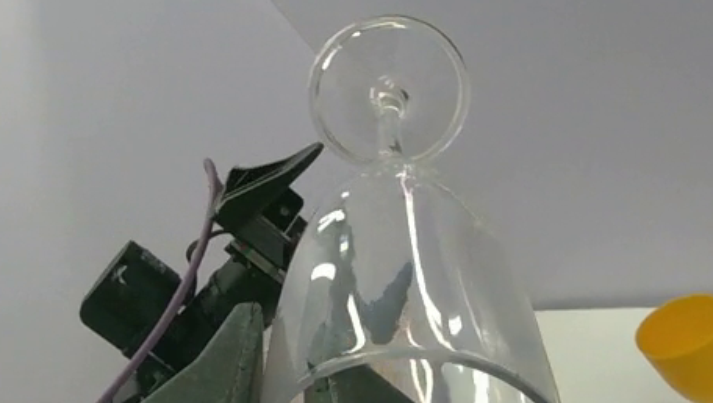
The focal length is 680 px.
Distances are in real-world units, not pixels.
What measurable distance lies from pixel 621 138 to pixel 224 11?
0.544 metres

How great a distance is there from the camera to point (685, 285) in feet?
2.972

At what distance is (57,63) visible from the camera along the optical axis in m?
0.828

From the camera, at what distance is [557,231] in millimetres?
986

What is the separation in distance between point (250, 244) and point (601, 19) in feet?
1.569

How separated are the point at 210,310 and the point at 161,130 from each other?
464 millimetres

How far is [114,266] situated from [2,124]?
418 millimetres

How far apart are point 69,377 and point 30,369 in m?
0.046

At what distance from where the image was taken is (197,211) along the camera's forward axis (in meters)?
0.886

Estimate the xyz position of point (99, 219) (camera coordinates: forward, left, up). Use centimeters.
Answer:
(82.3, 32.2, -2.2)

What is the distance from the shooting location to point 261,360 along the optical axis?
12.6 cm

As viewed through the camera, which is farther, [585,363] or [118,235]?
[585,363]

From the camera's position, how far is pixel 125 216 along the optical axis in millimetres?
840

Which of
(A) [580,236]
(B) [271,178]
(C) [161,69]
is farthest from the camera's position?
(A) [580,236]

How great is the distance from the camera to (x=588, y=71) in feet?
2.559

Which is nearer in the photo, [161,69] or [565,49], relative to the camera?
[565,49]

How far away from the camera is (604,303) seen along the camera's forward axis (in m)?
1.031

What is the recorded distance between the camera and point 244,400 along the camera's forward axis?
0.300 ft

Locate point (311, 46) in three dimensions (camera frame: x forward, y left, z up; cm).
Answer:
(102.8, 6.9, 23.2)

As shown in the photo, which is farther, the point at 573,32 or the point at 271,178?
the point at 573,32

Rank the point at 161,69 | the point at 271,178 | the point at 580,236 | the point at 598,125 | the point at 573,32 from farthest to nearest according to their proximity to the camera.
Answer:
the point at 580,236 > the point at 161,69 > the point at 598,125 > the point at 573,32 > the point at 271,178

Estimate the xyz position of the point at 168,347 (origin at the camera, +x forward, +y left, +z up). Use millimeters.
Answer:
(482, 138, -107)

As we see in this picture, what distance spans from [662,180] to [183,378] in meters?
0.815
